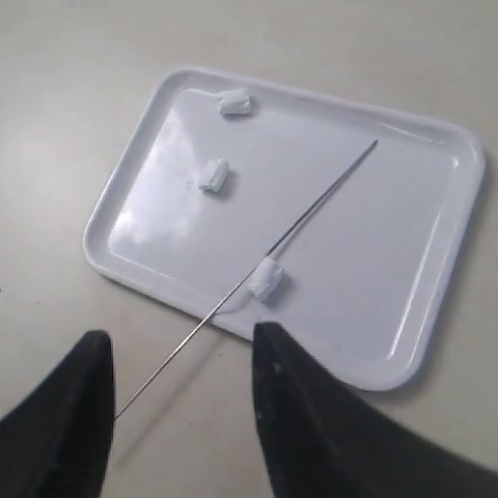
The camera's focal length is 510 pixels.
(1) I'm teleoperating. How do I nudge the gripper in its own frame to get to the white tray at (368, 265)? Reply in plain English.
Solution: In the tool frame, the offset from the fingertips to the white tray at (368, 265) is 137 millimetres to the right, 78 millimetres down and 229 millimetres forward.
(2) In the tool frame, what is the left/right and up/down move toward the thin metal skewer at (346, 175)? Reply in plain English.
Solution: The in-plane displacement from the gripper axis to the thin metal skewer at (346, 175) amounts to 130 millimetres to the right and 25 millimetres down.
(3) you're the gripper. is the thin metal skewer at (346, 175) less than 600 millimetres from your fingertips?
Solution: Yes.
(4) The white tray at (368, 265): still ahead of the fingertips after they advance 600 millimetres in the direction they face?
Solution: No.
